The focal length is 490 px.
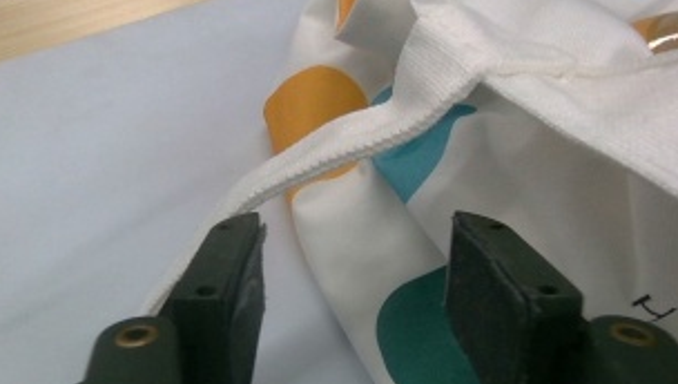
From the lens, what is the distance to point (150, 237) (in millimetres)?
228

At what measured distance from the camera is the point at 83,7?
34.6 centimetres

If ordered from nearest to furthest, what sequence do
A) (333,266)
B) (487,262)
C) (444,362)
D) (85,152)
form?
1. (487,262)
2. (444,362)
3. (333,266)
4. (85,152)

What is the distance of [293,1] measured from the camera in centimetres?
35.0

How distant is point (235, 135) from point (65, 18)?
0.174m

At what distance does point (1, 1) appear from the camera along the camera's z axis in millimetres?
339

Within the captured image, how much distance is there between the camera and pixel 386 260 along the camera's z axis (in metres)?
0.199

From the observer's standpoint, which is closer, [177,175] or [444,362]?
[444,362]

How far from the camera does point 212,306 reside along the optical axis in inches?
2.74

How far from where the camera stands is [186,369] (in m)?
0.071

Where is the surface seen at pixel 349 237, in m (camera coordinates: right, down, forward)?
(0.004, 0.020, 0.207)

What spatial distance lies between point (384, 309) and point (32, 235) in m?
0.168

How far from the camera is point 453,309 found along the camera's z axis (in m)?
0.098

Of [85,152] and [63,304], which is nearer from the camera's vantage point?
[63,304]

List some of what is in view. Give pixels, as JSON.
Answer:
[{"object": "tote bag", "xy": [551, 210]}]

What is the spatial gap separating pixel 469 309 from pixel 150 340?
56 mm

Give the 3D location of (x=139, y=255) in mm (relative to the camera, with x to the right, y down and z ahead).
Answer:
(-94, 30, 222)

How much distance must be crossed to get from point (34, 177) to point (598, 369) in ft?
0.846
